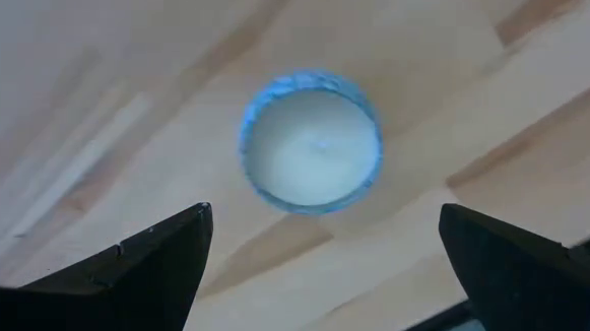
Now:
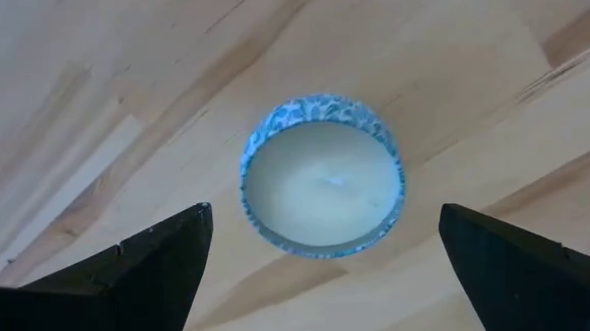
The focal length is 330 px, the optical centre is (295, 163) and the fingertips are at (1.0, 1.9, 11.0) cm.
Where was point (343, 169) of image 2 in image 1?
[329, 133]
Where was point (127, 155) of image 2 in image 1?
[132, 132]
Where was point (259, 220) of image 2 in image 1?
[258, 183]
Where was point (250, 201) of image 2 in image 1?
[249, 164]
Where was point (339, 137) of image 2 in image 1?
[325, 104]
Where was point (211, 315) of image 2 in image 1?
[214, 281]
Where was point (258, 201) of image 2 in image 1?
[257, 165]
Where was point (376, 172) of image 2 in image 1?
[357, 136]
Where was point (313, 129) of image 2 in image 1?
[303, 97]
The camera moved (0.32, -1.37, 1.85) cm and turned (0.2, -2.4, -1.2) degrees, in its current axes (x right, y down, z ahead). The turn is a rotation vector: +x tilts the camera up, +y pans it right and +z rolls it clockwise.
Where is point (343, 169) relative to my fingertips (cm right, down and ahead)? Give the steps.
Same point in image 1: (329, 133)
Lens distortion: small
Without the rotation = (329, 133) rotated by (-0.2, 2.4, 1.2) degrees = (344, 135)
Disparity in y = 135 - 169 = -34 px
Pixels from centre = 135 - 163 = -28 px
Depth = (focal length * move down - pixels from centre * move ahead) / disparity = (330 * (-1.37) - (-28) * 1.85) / (-34) = (-452.1 - (-51.8)) / (-34) = -400.3 / (-34) = 11.8 cm
Right of the camera = (x - centre x) * depth / focal length = (343 - 295) * 11.8 / 330 = 1.7 cm
Down from the camera = (y - centre y) * depth / focal length = (169 - 163) * 11.8 / 330 = 0.2 cm
From the fingertips = (right, down, depth) - fingertips = (1.7, 0.2, 11.8) - (1.0, 1.9, 11.0) = (0.7, -1.7, 0.8) cm
Between the fingers? maybe
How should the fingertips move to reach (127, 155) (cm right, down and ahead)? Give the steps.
Same point in image 1: (132, 132)
Lens distortion: small
Without the rotation = (132, 132) rotated by (-0.2, 2.4, 1.2) degrees = (150, 131)
Disparity in y = 131 - 155 = -24 px
Pixels from centre = 131 - 163 = -32 px
Depth = (focal length * move down - pixels from centre * move ahead) / disparity = (330 * (-1.37) - (-32) * 1.85) / (-24) = (-452.1 - (-59.2)) / (-24) = -392.9 / (-24) = 16.4 cm
Right of the camera = (x - centre x) * depth / focal length = (127 - 295) * 16.4 / 330 = -8.3 cm
Down from the camera = (y - centre y) * depth / focal length = (155 - 163) * 16.4 / 330 = -0.4 cm
From the fingertips = (right, down, depth) - fingertips = (-8.3, -0.4, 16.4) - (1.0, 1.9, 11.0) = (-9.3, -2.3, 5.4) cm
Between the fingers? no
